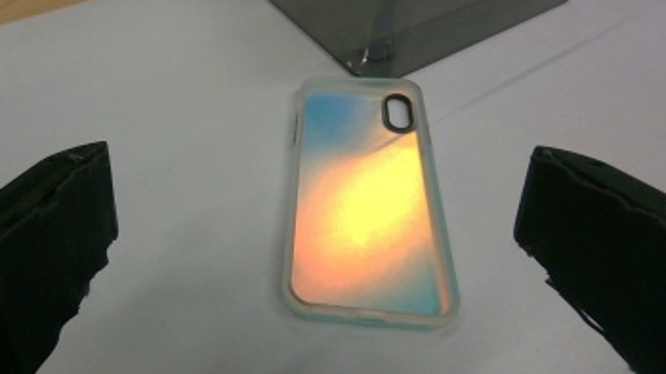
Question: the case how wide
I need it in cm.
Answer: Around 7.6 cm, I'd say.

